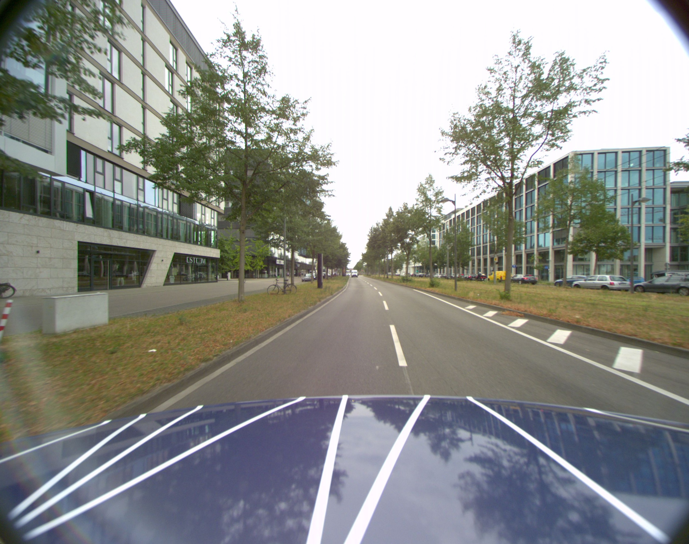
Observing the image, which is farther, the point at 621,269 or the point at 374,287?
the point at 621,269

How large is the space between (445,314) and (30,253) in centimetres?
2212

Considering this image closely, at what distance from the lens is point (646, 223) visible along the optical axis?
44.4m

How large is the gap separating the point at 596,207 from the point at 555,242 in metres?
40.3

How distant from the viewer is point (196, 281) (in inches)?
1319

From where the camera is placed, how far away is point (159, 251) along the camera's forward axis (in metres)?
22.7

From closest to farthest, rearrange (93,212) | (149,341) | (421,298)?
(149,341) → (421,298) → (93,212)

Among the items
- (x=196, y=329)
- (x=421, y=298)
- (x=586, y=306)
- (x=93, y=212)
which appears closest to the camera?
(x=196, y=329)

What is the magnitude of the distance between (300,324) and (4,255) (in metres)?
17.0

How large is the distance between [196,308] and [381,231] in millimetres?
32050

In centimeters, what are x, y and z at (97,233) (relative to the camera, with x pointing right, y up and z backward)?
(-1764, 292, -1718)

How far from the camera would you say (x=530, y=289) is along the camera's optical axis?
1954cm

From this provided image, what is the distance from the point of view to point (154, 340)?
534 cm

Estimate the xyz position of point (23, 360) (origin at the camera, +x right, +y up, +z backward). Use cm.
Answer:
(-572, -151, -429)

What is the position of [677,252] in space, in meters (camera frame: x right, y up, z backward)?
(62.30, 4.14, -45.42)

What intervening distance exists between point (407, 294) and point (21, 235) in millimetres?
22570

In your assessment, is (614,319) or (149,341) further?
(614,319)

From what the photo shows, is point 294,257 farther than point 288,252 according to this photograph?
Yes

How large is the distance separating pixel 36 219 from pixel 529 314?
975 inches

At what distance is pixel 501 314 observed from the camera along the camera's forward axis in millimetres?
8811

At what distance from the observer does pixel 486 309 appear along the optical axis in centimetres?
973

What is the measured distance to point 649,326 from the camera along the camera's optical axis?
244 inches

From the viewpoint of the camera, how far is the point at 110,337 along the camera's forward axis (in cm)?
584
